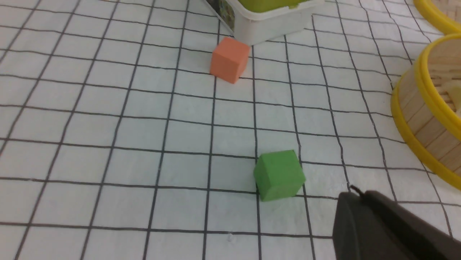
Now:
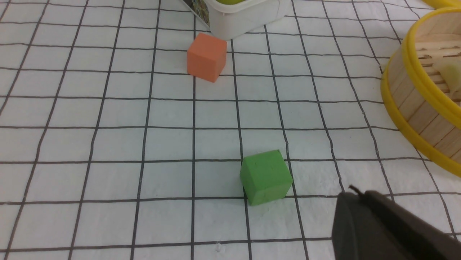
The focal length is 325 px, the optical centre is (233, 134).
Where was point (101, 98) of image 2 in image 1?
[127, 89]
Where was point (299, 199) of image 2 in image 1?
[308, 199]
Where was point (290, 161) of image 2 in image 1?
[302, 163]
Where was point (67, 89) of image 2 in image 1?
[95, 77]
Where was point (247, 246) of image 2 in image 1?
[257, 238]
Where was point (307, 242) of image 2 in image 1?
[313, 239]
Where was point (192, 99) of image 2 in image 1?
[212, 98]
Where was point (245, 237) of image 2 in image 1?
[255, 230]
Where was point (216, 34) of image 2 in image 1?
[239, 39]
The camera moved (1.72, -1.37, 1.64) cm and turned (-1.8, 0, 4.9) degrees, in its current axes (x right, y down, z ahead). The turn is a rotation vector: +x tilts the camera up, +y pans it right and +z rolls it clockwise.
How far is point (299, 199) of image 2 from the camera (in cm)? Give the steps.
Match in image 1: (308, 199)
Lens distortion: small
Without the rotation = (308, 199) rotated by (1.8, 0, -4.9) degrees = (312, 182)
Parallax in y = 182 - 199 = -17 px
Pixels from centre = 182 - 134 = 48 px
Depth = (focal length * move down - pixels from centre * move ahead) / parallax = (325 * (-1.37) - 48 * 1.64) / (-17) = (-445.25 - 78.72) / (-17) = -523.97 / (-17) = 30.8 cm
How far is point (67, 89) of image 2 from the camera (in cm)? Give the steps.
Match in image 1: (95, 77)
Lens distortion: small
Without the rotation = (95, 77) rotated by (1.8, 0, -4.9) degrees = (89, 79)
Parallax in x = 89 - 67 = 22 px
Pixels from centre = 89 - 233 = -144 px
Depth = (focal length * move right - pixels from centre * move ahead) / parallax = (325 * 1.72 - (-144) * 1.64) / 22 = (559 - (-236.16)) / 22 = 795.16 / 22 = 36.1 cm
